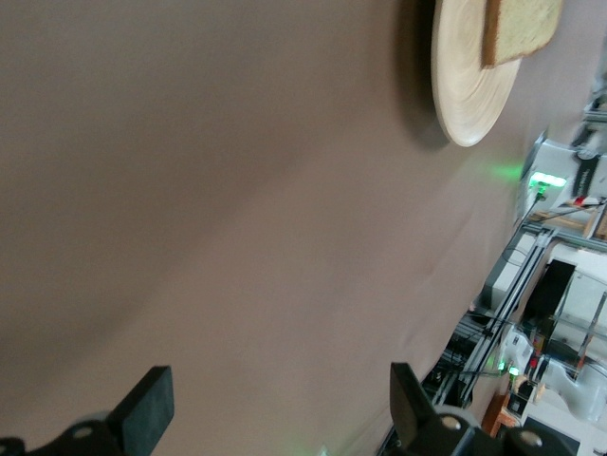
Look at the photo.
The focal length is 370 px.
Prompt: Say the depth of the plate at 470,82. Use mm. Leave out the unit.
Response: 511

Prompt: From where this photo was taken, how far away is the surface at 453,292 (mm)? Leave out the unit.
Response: 838

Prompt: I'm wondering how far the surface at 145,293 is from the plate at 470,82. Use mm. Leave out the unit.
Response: 496

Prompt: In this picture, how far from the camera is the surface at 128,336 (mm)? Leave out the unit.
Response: 257

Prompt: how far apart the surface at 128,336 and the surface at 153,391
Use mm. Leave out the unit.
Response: 145

